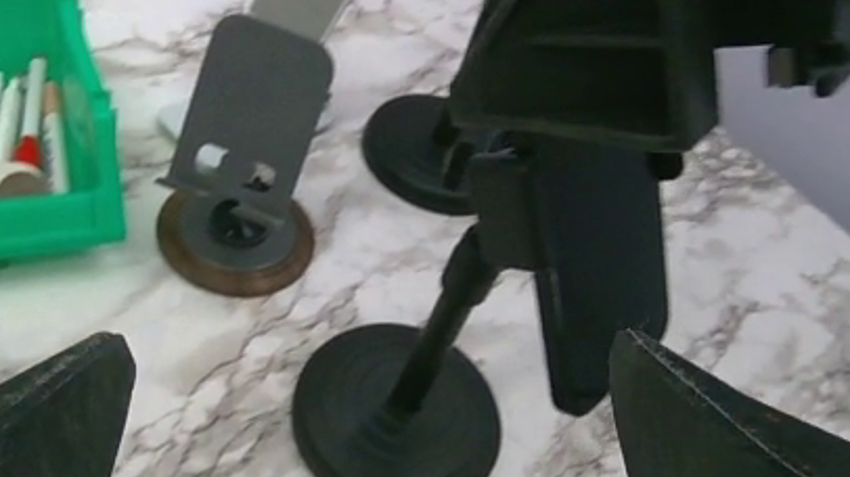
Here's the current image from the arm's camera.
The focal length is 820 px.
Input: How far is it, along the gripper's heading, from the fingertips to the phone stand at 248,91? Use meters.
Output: 0.256
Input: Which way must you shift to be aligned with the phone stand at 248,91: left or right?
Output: left
